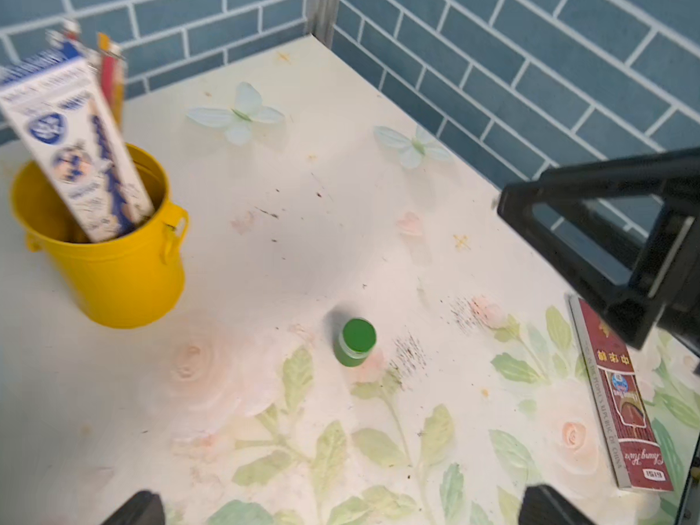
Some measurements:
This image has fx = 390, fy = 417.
Question: Depth difference? the point at (602, 58) vs. the point at (320, 412). [centimetres] Number only.
Answer: 11.1

Question: Which of the point at (231, 350) and the point at (523, 138) is at the greater distance from the camera?
Answer: point at (523, 138)

Question: Tell which is farther away: the point at (443, 18) or the point at (113, 217).
Answer: point at (443, 18)

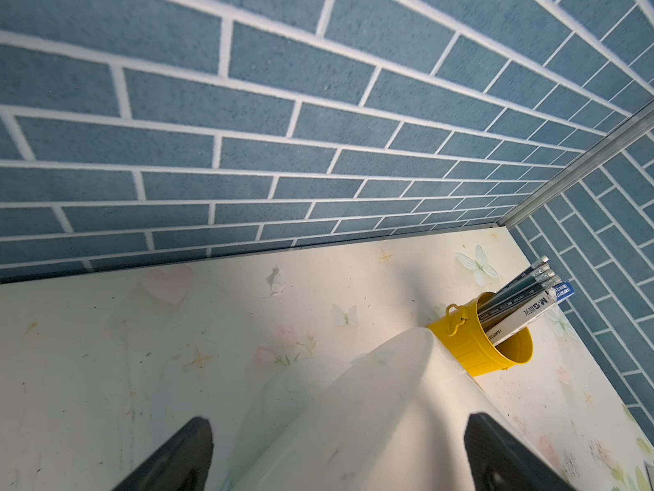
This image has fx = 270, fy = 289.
Question: Depth difference? the point at (275, 345) vs. the point at (182, 406). [centimetres] Number only.
Answer: 6.3

Question: Which of the point at (544, 302) and the point at (544, 370) is at the greater distance from the camera?
Answer: point at (544, 370)

Question: Tell which is farther away: the point at (51, 109) or the point at (148, 231).
Answer: point at (148, 231)

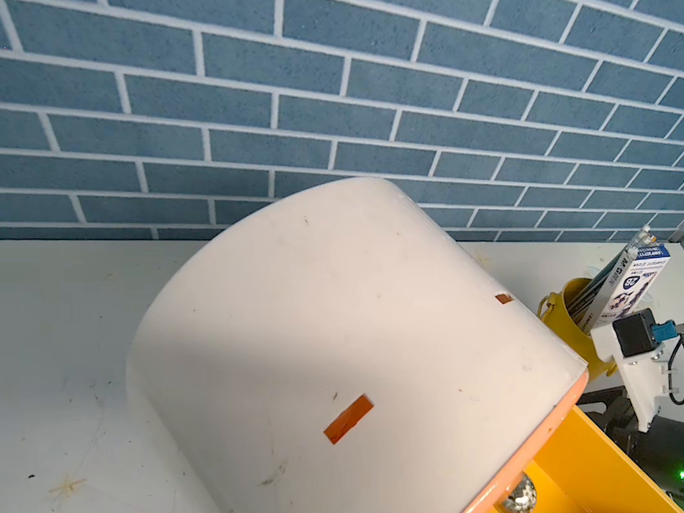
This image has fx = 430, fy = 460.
Question: Depth difference? the point at (392, 167) vs. the point at (510, 356). [centimetres] Number only.
Answer: 34.1

Question: Which of the point at (45, 60) and the point at (414, 286) is at the greater distance from the camera?
Answer: point at (45, 60)

Question: Tell which is farther away: the point at (472, 503) or the point at (458, 180).
Answer: point at (458, 180)

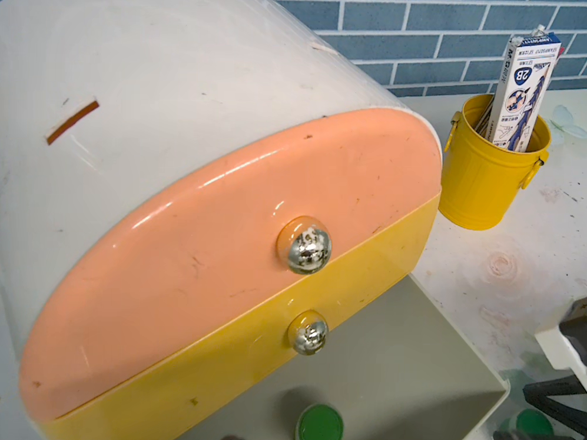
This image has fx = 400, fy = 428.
Question: Which of the point at (564, 141) and the point at (73, 139) is at the greater distance from the camera?
Answer: point at (564, 141)

Question: Tell which is farther away: the point at (86, 33) or the point at (559, 34).
Answer: point at (559, 34)

